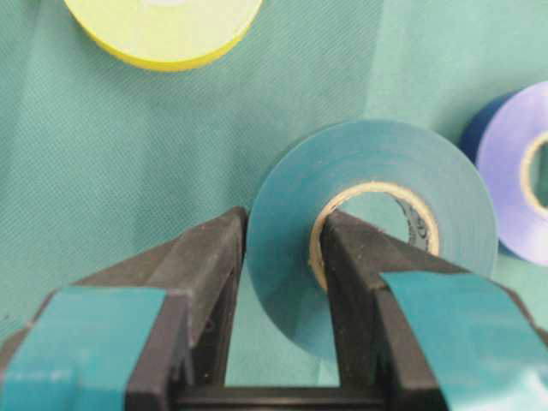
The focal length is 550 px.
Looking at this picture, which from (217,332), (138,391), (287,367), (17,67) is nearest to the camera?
(138,391)

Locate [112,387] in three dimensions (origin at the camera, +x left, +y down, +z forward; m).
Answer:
(0.017, 0.021, 0.061)

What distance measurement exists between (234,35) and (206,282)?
11.9 cm

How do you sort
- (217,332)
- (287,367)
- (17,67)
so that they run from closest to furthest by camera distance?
(217,332), (17,67), (287,367)

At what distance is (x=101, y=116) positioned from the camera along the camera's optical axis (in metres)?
0.202

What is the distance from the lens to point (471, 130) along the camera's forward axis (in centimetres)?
22.3

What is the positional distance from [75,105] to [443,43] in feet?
0.488

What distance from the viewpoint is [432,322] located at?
2.79 inches

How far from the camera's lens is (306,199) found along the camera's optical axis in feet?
0.459

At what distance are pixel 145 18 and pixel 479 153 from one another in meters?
0.133

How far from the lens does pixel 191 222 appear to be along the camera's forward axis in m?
0.210

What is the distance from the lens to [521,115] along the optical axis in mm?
211

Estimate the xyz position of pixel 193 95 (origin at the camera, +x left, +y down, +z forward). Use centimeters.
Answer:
(2.7, -4.0, 20.8)

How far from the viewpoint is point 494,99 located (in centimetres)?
22.8

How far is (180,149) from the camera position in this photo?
0.208 m

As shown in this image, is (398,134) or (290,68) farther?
(290,68)

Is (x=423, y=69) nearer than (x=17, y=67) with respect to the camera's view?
No

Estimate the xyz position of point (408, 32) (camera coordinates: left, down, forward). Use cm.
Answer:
(-5.8, -6.9, 22.3)

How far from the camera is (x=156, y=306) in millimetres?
76

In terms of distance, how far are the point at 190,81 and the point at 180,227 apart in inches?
2.19

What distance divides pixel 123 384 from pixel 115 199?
0.150 meters

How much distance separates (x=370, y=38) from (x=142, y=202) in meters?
0.112

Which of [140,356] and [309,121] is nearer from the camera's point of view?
[140,356]
